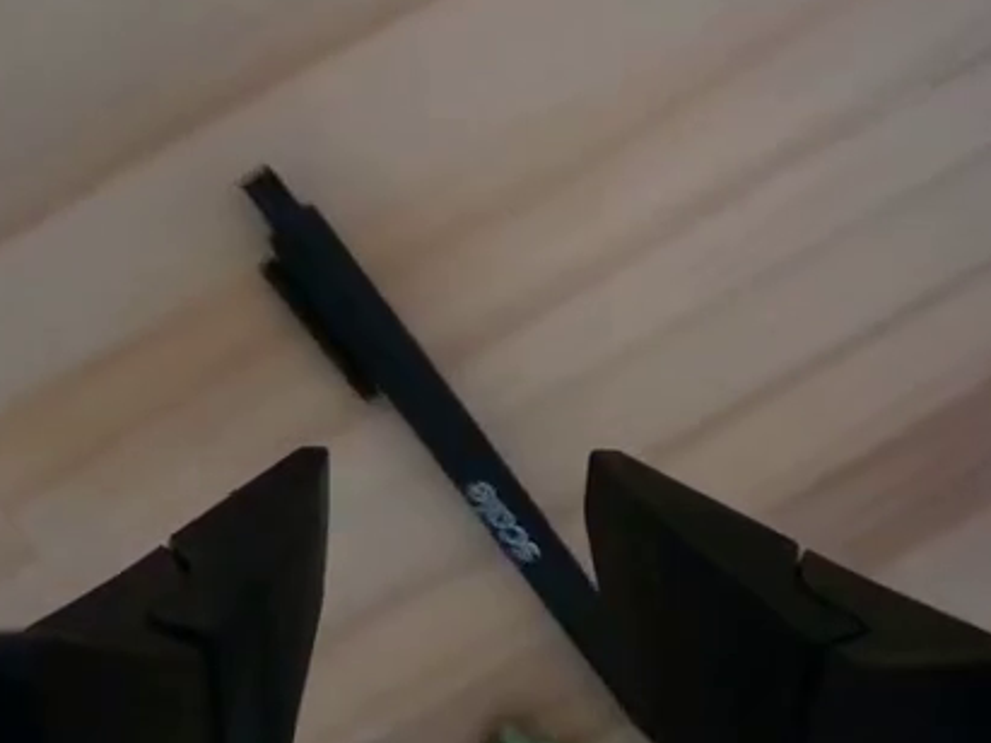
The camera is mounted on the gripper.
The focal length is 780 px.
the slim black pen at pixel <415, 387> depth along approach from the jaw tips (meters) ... 0.029
